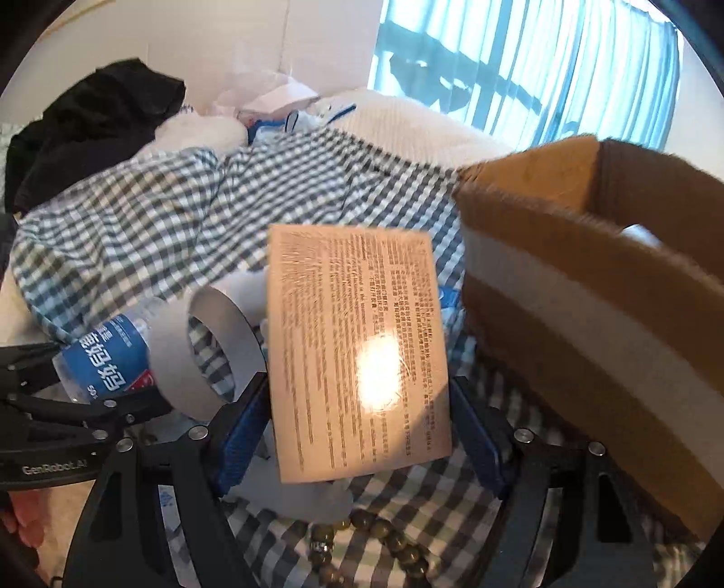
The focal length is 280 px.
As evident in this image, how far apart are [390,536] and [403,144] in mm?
500

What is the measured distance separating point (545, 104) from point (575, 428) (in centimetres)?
227.4

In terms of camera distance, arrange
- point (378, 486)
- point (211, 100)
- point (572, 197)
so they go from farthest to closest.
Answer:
point (211, 100)
point (572, 197)
point (378, 486)

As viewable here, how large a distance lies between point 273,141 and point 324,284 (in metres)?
0.394

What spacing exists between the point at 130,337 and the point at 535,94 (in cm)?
224.7

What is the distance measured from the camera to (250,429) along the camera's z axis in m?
0.080

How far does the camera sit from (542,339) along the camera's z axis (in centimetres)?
11.4

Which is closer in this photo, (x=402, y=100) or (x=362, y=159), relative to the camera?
(x=362, y=159)

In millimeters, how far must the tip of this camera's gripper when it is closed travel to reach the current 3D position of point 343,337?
41

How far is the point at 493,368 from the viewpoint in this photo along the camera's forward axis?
0.186 metres

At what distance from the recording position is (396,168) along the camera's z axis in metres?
0.382

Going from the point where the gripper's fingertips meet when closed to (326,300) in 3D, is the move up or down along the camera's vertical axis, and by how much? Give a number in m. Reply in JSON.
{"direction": "up", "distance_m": 0.038}

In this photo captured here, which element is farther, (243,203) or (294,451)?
(243,203)

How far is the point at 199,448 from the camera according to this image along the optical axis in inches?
2.42

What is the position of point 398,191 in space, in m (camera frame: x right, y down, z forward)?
(0.049, -0.149, 0.347)

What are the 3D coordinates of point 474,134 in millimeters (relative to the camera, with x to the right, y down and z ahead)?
(242, -362, 481)

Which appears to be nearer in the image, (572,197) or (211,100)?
(572,197)

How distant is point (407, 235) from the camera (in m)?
0.113

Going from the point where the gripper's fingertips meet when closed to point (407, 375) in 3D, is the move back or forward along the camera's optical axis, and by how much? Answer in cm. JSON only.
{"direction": "back", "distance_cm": 2.9}

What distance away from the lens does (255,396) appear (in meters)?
0.088

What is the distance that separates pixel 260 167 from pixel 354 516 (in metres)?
0.392

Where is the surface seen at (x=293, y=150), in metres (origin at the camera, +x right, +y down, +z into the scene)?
(-0.102, -0.232, 0.369)

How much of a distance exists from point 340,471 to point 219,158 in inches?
15.02

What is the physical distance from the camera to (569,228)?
0.077 meters

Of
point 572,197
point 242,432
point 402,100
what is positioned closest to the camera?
point 242,432

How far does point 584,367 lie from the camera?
0.304ft

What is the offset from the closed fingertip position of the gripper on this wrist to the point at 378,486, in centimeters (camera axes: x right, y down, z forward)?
(0.9, 6.7, 0.6)
